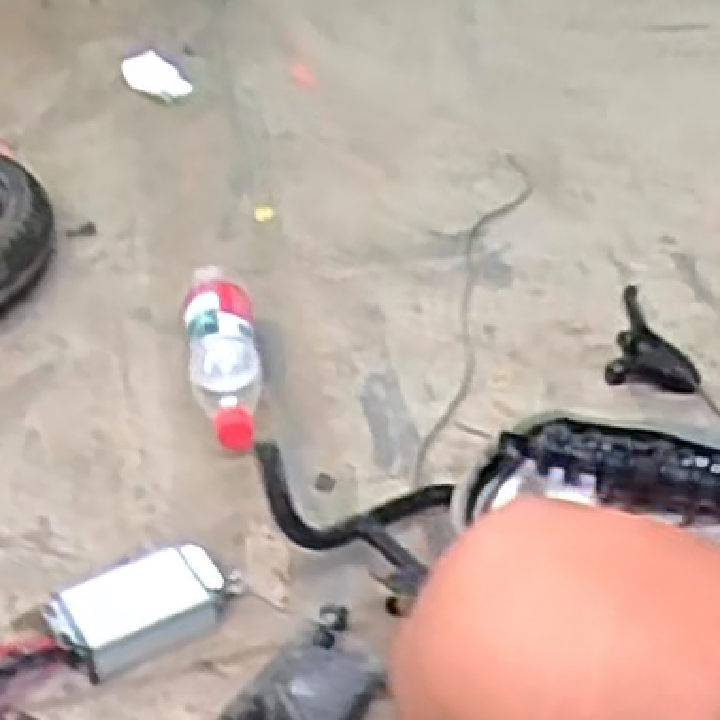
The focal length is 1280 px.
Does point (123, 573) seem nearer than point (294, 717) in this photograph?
No

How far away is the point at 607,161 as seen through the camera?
1.37 m

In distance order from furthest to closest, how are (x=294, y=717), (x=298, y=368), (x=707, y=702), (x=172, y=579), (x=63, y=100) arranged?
(x=63, y=100), (x=298, y=368), (x=172, y=579), (x=294, y=717), (x=707, y=702)

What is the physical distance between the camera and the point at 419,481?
1063mm

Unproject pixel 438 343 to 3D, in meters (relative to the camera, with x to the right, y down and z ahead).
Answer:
(0.071, -0.014, 1.172)

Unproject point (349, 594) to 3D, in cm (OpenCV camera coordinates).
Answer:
(-0.8, 17.8, 95.5)

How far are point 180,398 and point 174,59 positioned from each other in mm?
540

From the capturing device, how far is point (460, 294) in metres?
1.23

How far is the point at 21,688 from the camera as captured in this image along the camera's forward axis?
2.941 ft

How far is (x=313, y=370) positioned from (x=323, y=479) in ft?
0.42

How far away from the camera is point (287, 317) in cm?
121.6

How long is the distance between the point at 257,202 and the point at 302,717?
63.7 centimetres

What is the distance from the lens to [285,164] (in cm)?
136.5

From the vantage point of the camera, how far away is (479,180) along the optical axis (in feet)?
4.34

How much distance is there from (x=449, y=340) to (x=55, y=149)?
0.50 meters

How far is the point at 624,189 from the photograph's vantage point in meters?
1.34

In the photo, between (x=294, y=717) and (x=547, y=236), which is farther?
(x=547, y=236)

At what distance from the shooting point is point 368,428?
1.11m

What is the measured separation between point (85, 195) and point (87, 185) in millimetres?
11

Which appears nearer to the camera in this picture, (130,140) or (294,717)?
(294,717)

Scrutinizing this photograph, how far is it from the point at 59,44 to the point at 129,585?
0.83m

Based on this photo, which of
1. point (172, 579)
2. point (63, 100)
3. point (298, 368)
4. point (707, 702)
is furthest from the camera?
point (63, 100)

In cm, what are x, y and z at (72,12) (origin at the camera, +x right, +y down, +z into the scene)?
(-35.6, -42.6, 163.0)
